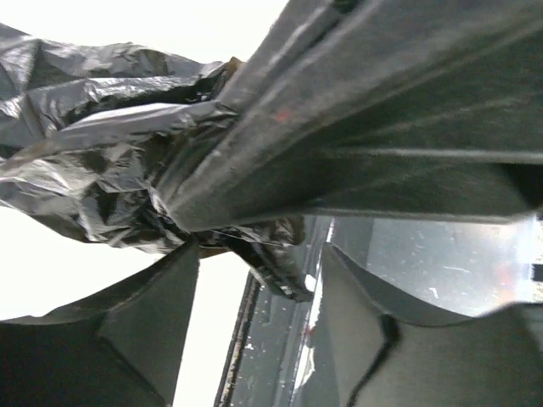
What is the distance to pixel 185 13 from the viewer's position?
0.936ft

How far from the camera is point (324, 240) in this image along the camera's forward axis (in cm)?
34.3

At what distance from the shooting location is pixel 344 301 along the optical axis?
0.097 m

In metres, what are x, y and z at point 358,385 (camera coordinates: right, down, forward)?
(0.021, 0.045, 0.083)

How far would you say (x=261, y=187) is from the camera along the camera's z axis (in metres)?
0.065

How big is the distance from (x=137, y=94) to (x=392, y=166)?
0.301 ft

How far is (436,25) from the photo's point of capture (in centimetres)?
3.7

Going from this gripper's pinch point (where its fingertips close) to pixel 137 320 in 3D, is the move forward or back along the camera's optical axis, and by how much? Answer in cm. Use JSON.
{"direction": "back", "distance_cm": 6.9}

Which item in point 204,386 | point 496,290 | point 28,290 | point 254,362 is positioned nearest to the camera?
point 28,290

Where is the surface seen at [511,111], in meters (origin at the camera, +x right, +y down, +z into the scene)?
(0.041, -0.017, 0.057)

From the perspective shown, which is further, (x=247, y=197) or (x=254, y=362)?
(x=254, y=362)

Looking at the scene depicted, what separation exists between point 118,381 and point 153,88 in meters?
0.094

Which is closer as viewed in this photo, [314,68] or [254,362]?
[314,68]

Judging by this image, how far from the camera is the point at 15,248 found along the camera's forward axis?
21.5cm

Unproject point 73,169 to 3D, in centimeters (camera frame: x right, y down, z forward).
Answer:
(-5.9, -1.1, 9.6)

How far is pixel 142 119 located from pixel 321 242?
280 mm

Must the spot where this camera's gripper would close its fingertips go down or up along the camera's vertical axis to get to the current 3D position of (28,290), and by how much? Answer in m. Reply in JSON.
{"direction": "down", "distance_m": 0.036}

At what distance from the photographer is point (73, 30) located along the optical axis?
0.788 ft

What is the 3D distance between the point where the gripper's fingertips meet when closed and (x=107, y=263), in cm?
15.0

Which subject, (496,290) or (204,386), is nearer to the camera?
(204,386)

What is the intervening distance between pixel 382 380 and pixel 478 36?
2.38 inches

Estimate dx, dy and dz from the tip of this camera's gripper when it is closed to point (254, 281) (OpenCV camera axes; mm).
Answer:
(-12, 49, 153)

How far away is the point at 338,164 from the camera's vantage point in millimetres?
64

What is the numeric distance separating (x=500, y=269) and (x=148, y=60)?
0.576m

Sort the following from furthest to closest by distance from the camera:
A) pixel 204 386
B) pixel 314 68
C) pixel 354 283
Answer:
1. pixel 204 386
2. pixel 354 283
3. pixel 314 68

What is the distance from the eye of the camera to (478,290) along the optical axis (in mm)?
481

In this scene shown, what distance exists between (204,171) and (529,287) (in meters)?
0.688
